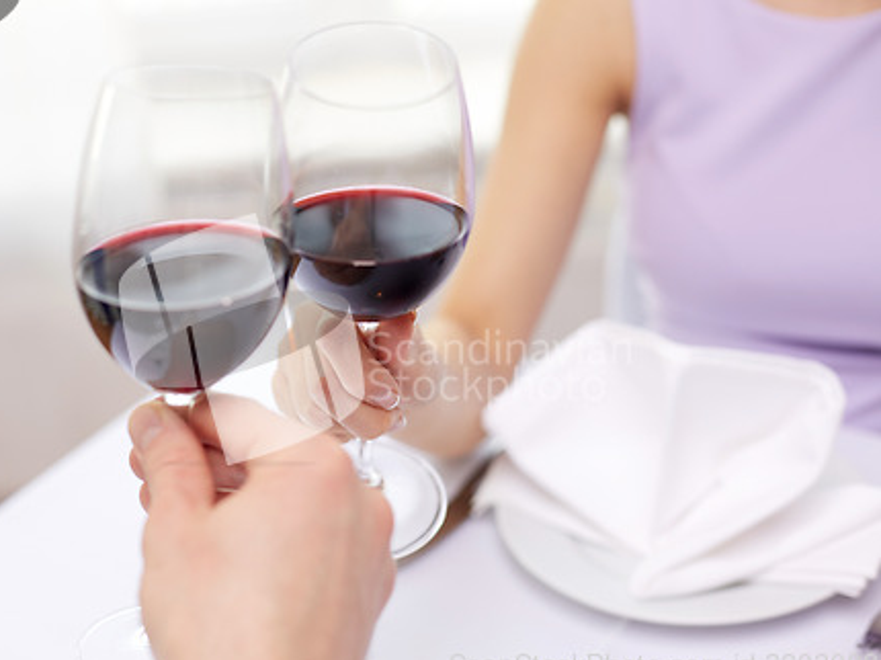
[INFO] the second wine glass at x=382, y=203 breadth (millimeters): 72
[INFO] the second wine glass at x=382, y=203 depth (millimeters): 736
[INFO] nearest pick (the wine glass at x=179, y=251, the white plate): wine glass
